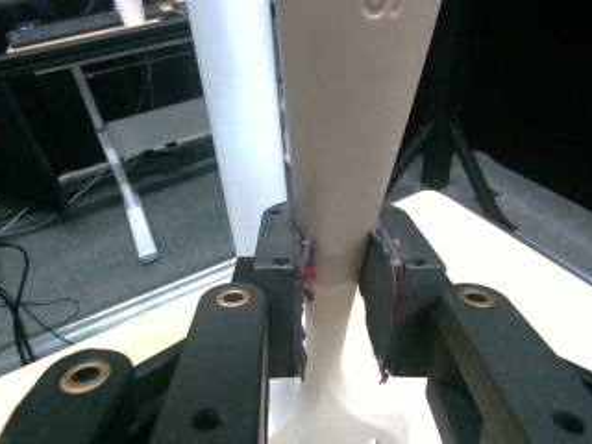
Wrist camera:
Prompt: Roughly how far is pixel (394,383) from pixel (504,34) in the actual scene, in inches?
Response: About 55.9 in

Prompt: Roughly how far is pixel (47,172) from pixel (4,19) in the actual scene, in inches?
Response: About 21.4 in

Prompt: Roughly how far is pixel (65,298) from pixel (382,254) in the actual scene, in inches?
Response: About 58.5 in

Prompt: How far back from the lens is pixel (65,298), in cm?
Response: About 132.2 cm

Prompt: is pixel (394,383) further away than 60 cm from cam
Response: No

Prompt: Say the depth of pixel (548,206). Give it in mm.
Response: About 1490 mm

